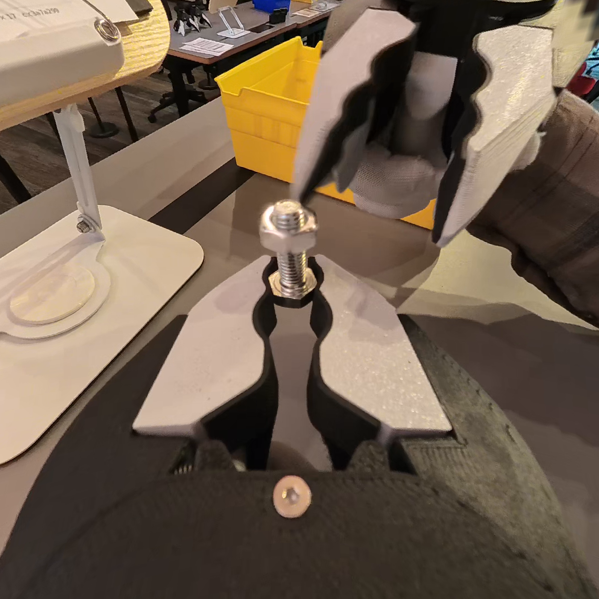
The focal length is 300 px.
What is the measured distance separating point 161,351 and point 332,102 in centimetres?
9.5

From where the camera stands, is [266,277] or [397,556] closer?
[397,556]

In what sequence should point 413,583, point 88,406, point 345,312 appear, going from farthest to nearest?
point 345,312, point 88,406, point 413,583

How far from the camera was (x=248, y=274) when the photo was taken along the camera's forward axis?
0.11m

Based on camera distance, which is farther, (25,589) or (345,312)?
(345,312)

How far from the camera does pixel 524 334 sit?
10.90 inches

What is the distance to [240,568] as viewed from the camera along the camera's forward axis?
4.3 cm

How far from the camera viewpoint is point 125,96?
3.00 m

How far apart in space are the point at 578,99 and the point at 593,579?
0.937 ft

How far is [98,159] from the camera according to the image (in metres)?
2.29

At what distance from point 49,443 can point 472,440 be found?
250 millimetres

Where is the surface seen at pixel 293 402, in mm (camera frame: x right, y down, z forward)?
(-5, 75, 227)

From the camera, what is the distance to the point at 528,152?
0.403 feet

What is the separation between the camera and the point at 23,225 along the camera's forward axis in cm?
31.3

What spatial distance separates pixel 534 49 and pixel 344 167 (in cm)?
7.5

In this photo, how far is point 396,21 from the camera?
120 millimetres

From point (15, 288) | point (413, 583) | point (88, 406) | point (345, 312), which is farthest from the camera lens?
point (15, 288)

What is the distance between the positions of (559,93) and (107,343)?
292mm

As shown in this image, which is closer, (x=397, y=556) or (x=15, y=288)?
(x=397, y=556)

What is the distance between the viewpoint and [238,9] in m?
2.59

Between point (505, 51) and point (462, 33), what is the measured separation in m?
0.04

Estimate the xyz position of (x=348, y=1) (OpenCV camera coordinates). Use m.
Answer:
(0.022, -0.134, 0.130)

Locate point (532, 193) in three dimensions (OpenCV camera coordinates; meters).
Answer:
(0.161, -0.075, 0.210)
